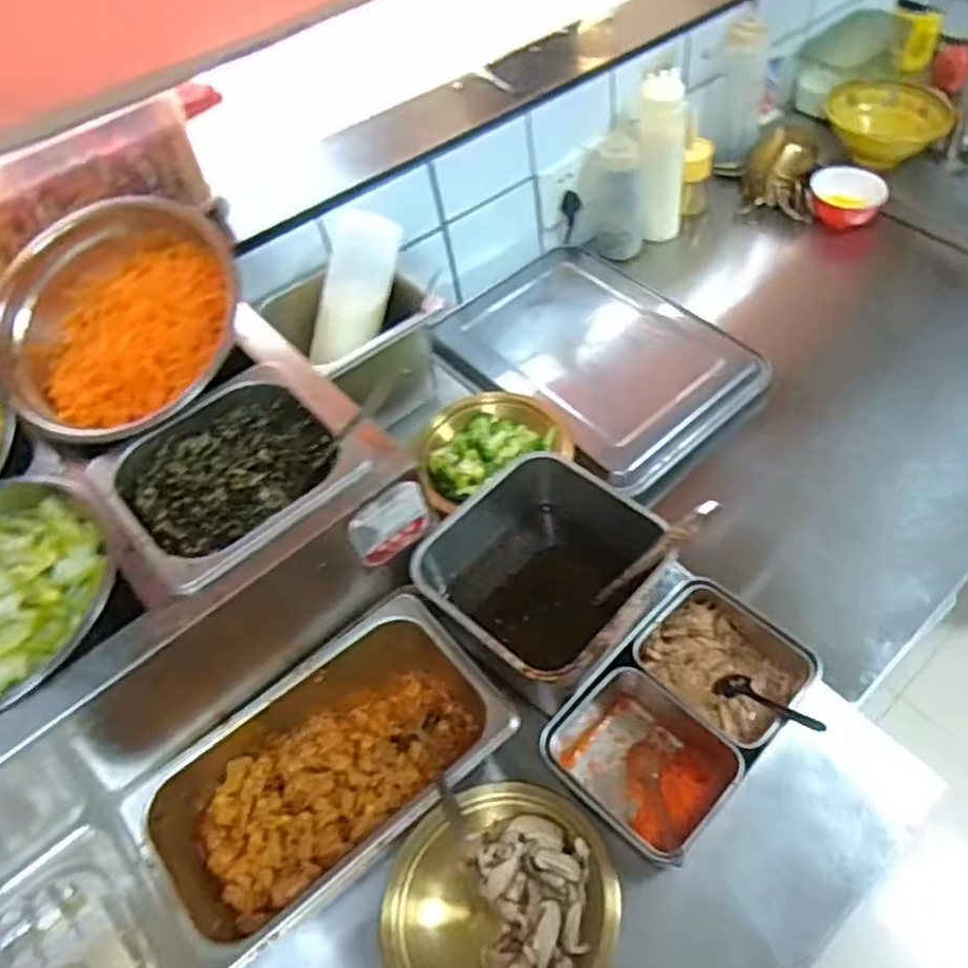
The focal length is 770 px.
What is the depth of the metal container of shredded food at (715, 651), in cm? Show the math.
Edge pixels: (656, 617), (788, 721)
Real span ~ 15.2 cm
Apparent span = sqrt((788 - 656)**2 + (721 - 617)**2) = 168 px
Distance = focal length * real span / apparent span = 770 * 15.2 / 168 = 69.7 cm
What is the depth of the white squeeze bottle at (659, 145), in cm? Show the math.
Edge pixels: (662, 69), (661, 243)
Real span ~ 24.4 cm
Apparent span = sqrt((662 - 661)**2 + (243 - 69)**2) = 174 px
Distance = focal length * real span / apparent span = 770 * 24.4 / 174 = 108.0 cm
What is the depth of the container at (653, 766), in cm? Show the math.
Edge pixels: (561, 709), (703, 829)
Real span ~ 15.6 cm
Apparent span = sqrt((703 - 561)**2 + (829 - 709)**2) = 186 px
Distance = focal length * real span / apparent span = 770 * 15.6 / 186 = 64.6 cm
